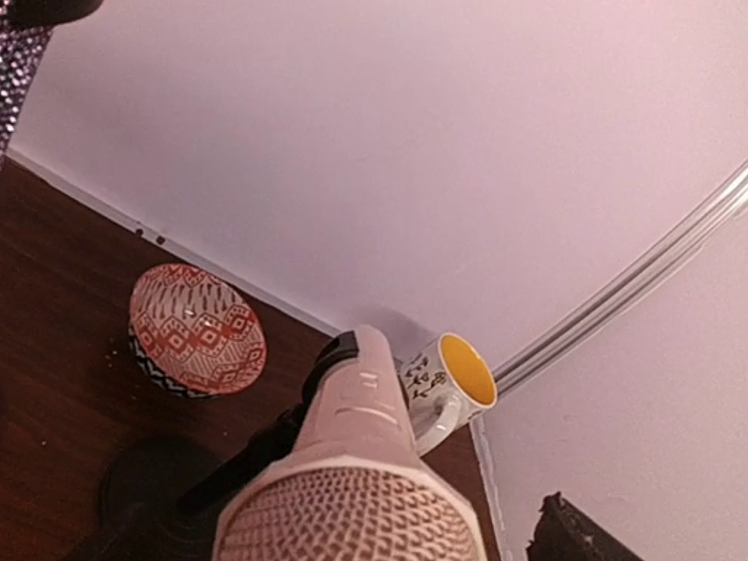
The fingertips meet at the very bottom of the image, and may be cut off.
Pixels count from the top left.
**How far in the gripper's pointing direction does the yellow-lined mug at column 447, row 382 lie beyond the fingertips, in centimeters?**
Approx. 29.5 cm.

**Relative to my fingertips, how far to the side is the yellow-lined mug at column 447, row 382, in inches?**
From here, 3.7 in to the right.

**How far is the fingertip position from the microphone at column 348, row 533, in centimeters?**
2.5 cm in a straight line.

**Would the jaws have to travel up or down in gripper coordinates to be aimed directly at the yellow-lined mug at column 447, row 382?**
It's down in the gripper's frame.

